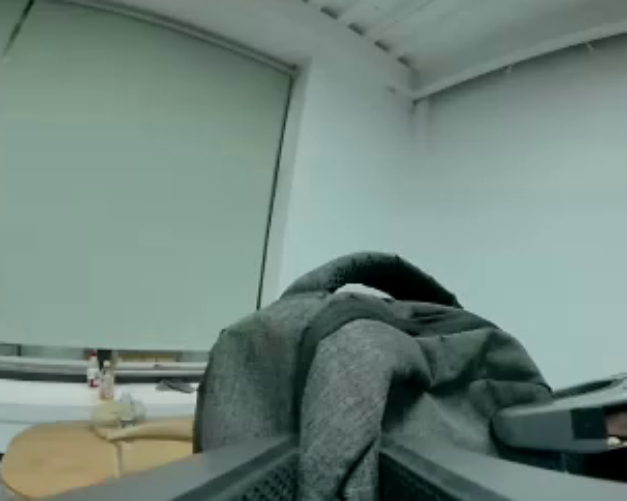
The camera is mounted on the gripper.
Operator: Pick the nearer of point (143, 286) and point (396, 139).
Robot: point (143, 286)
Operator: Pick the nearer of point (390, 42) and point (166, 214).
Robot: point (166, 214)
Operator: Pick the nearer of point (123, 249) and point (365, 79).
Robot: point (123, 249)
